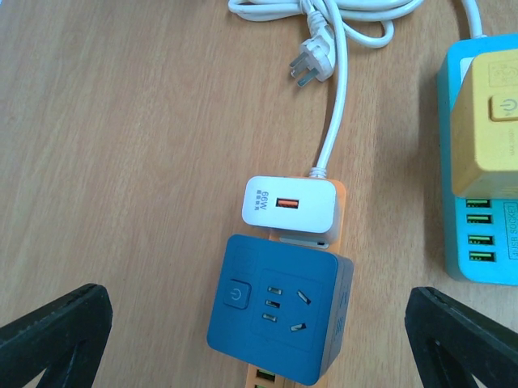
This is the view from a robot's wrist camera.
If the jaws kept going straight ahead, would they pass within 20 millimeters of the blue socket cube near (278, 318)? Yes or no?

no

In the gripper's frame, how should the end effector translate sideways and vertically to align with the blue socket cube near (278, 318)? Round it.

Move the gripper 0.01 meters to the right and 0.05 meters down.

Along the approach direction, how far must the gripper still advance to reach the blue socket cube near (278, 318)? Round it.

0.04 meters ahead.

